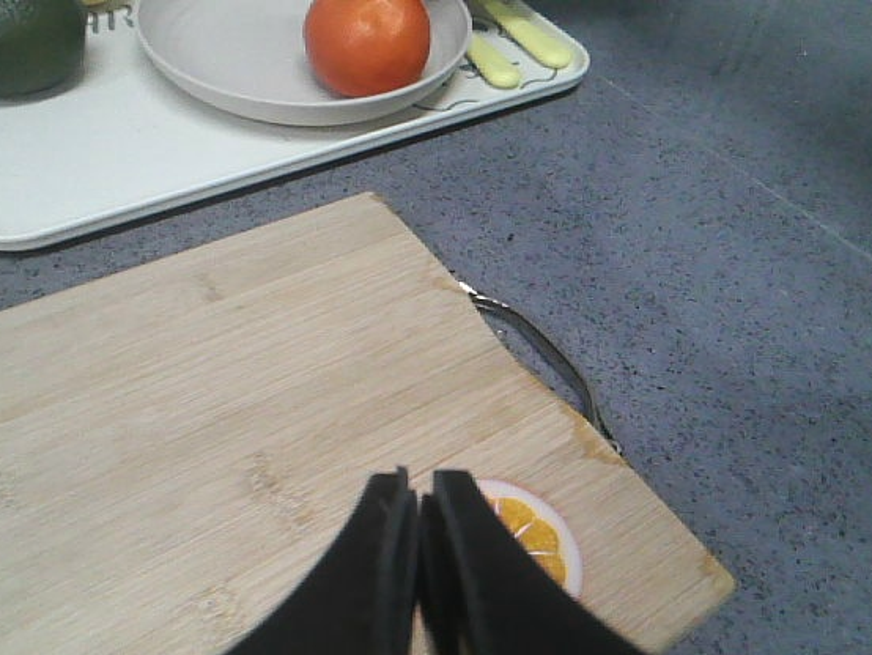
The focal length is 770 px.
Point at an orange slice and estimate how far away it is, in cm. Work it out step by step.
Pixel: (528, 515)
Endpoints: (496, 480), (582, 577)
Size in the image = √((582 - 496)² + (577 - 480)²) = 130 px
Real size ≈ 4.3 cm
Distance from the camera = focal length × real size / size in the image = 770 × 4.3 / 130 = 25.5 cm
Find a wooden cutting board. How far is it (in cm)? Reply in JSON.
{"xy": [145, 441], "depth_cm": 27.8}
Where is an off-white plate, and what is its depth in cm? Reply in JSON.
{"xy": [233, 54], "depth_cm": 47.6}
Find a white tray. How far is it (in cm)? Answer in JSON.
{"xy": [121, 148], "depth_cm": 40.6}
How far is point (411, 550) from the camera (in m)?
0.110
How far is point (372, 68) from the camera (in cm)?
41.4
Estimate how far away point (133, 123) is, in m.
0.421
